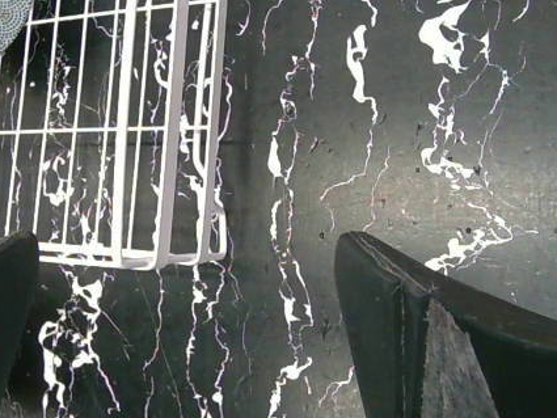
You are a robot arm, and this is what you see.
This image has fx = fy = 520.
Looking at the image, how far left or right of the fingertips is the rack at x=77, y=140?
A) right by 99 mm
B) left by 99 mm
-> B) left by 99 mm
